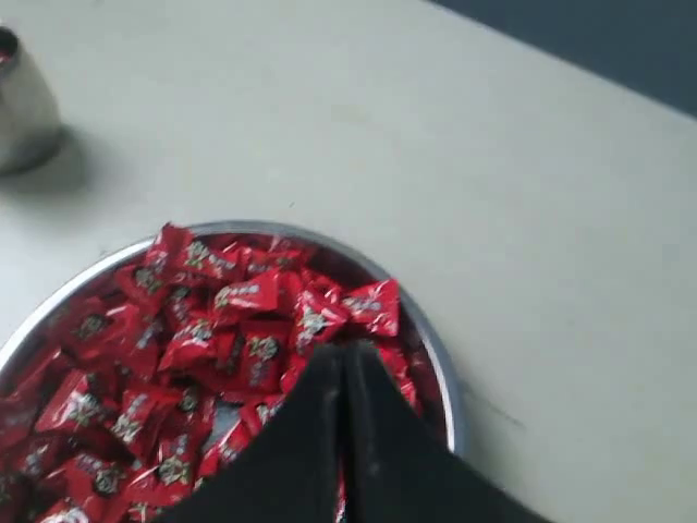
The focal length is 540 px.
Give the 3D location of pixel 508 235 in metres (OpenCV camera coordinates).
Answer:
(0.108, -0.002, 0.360)

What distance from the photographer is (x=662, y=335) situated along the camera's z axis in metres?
0.323

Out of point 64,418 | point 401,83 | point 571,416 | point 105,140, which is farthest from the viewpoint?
point 401,83

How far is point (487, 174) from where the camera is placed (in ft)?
1.279

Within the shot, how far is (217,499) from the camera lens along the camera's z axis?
62mm

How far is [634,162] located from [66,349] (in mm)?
392

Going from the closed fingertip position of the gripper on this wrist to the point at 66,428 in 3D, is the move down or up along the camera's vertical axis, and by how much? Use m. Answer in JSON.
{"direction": "down", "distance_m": 0.056}

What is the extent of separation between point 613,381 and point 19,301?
349 millimetres

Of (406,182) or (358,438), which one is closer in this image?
(358,438)

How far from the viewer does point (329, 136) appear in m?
0.409

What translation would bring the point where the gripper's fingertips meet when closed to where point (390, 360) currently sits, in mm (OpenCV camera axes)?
(23, 31, 157)

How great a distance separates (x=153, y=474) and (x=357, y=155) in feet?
0.807

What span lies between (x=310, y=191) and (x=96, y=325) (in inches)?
6.38

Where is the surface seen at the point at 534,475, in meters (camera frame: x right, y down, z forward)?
(0.096, 0.121, 0.278)

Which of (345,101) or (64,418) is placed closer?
(64,418)

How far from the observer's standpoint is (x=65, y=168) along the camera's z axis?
383 mm

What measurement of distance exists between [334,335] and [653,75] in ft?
1.179

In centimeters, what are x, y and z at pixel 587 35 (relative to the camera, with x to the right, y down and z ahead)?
(20.3, -17.2, 45.7)

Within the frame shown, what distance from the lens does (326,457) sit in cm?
7.4

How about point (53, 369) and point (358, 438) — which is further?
point (53, 369)

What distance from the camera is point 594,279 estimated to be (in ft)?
1.125

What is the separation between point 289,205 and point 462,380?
16.2cm

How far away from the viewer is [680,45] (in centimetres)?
42.6

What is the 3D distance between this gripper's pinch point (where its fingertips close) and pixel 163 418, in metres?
0.181

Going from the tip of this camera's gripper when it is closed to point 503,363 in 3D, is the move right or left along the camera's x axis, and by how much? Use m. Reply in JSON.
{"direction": "right", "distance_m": 0.091}

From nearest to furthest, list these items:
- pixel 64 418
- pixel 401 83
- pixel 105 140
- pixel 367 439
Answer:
pixel 367 439 < pixel 64 418 < pixel 105 140 < pixel 401 83

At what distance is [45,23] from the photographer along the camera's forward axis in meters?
0.477
